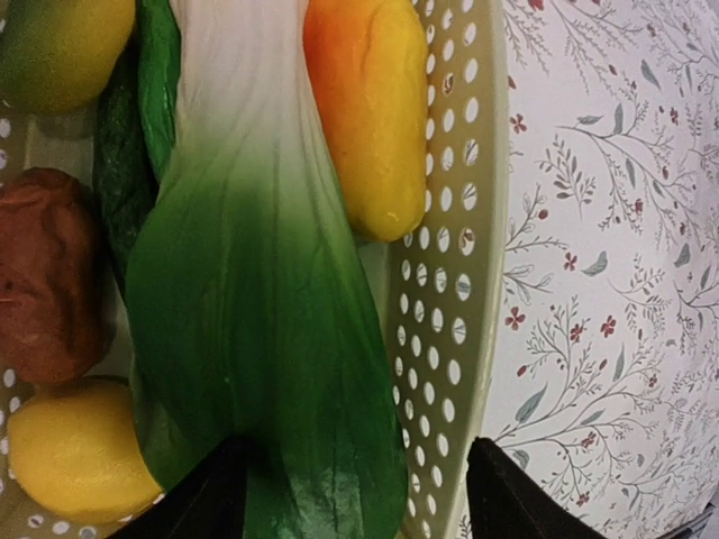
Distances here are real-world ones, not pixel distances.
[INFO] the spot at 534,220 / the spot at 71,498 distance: 272 mm.
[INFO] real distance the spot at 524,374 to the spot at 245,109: 214 mm.
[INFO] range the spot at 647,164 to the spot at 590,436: 219 mm.
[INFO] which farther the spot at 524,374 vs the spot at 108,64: The spot at 524,374.
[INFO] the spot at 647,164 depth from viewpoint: 231 mm.
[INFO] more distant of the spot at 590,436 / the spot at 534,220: The spot at 590,436.
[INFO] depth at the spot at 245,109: 99 mm.
